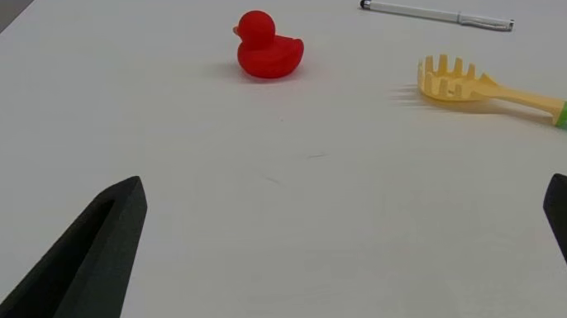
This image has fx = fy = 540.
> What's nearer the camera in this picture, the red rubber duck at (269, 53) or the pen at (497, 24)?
the red rubber duck
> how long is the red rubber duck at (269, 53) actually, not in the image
5.1 cm
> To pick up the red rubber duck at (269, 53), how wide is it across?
3.4 cm
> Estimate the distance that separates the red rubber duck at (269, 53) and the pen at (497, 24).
22.0 cm
